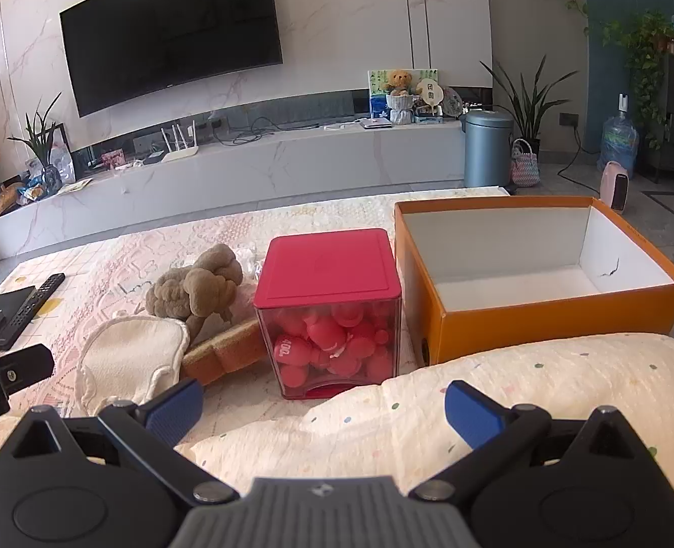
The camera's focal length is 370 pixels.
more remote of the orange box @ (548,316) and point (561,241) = Point (561,241)
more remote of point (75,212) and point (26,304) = Point (75,212)
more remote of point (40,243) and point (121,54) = Point (40,243)
